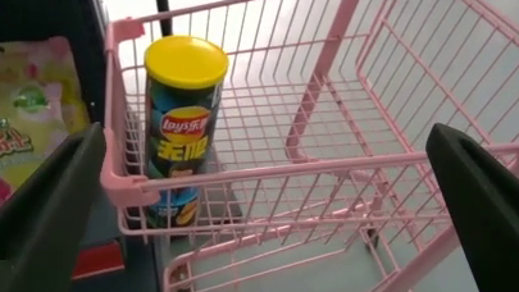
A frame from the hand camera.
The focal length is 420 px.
**Question:** Let me know whether the yellow lid exceeds 0.2 m in width. Answer yes or no.
**Answer:** No.

**Question:** what depth is the yellow lid at
No need to be exact. Use a full sentence.
**Answer:** The z-distance from the camera to the yellow lid is 0.33 m.

